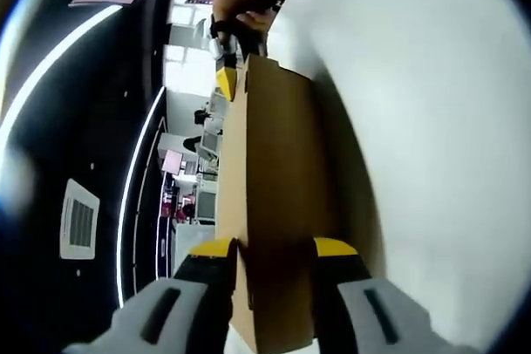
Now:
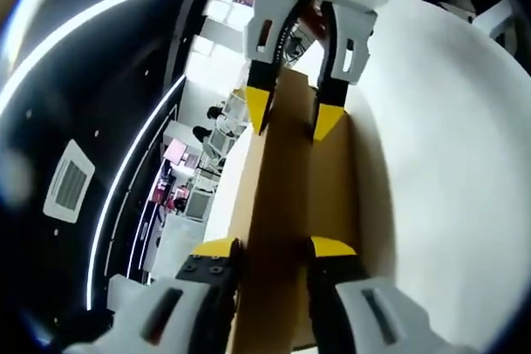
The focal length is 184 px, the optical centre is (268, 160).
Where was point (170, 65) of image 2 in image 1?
[147, 81]
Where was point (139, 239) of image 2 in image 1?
[160, 256]
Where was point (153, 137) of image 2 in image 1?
[148, 154]
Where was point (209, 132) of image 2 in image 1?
[199, 138]
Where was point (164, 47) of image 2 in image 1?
[136, 65]
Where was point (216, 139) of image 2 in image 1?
[208, 141]
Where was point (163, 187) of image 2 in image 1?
[169, 199]
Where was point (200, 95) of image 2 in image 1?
[183, 102]
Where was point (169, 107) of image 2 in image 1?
[157, 121]
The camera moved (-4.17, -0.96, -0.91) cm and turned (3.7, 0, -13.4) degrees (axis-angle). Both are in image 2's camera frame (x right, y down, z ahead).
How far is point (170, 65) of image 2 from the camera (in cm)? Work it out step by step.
Same point in image 1: (147, 81)
Lens distortion: too large to triangulate
Depth by eye: about 399.0 cm
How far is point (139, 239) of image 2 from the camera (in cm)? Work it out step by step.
Same point in image 1: (160, 256)
Lens distortion: too large to triangulate
Depth by eye: about 439.9 cm
